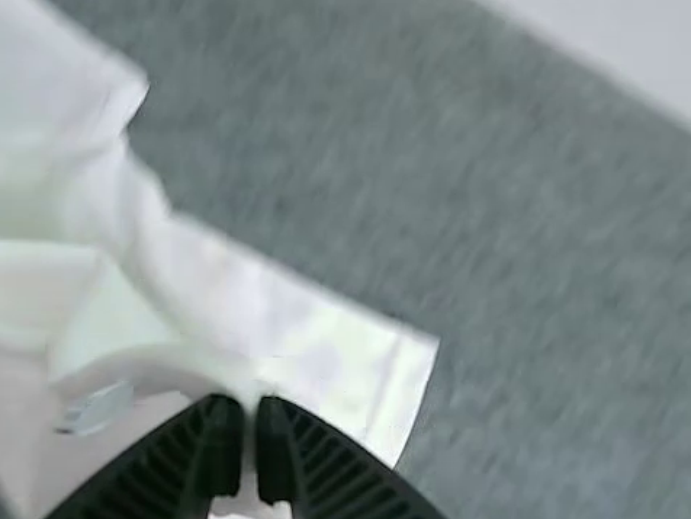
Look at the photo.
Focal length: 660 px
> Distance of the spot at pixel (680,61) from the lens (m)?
Roughly 0.43 metres.
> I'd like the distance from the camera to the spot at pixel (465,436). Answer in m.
0.30 metres.
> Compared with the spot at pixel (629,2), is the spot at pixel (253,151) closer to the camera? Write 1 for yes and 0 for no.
1
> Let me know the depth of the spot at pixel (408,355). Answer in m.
0.31 metres.
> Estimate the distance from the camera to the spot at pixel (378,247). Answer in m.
I'd say 0.33 metres.
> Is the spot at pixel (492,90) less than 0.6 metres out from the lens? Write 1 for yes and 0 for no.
1
